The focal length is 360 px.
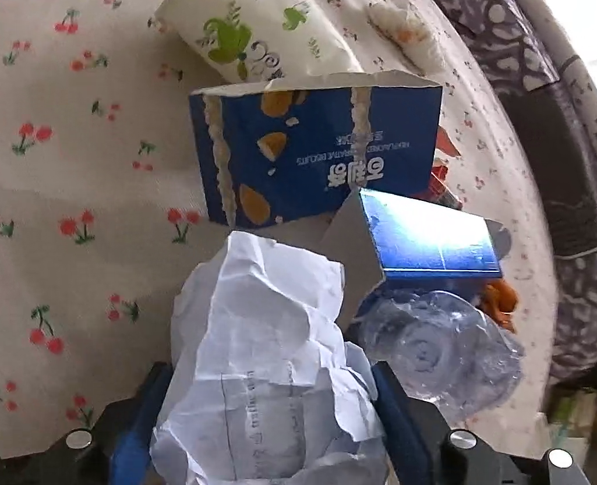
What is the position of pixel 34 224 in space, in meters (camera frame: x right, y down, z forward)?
(-0.109, -0.011, 0.121)

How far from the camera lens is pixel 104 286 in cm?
13.3

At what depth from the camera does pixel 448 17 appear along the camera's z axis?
0.482 metres

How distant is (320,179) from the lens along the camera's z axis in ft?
0.522

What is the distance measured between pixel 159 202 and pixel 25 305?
7.5 cm

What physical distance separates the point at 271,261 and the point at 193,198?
0.238 ft

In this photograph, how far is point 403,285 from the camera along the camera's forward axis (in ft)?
0.511

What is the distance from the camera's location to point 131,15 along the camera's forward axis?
0.533ft

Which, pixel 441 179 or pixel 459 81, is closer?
pixel 441 179

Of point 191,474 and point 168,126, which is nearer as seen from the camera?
point 191,474

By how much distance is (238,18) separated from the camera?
14.4 cm

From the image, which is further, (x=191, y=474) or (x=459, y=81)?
(x=459, y=81)

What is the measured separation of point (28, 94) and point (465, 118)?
37.6 centimetres

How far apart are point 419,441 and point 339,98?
0.126m

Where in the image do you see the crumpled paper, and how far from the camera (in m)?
(268, 395), 0.086 m

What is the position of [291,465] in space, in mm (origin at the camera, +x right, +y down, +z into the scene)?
(-1, 58, 82)

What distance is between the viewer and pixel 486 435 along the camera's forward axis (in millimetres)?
273

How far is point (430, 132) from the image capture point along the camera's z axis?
0.166m
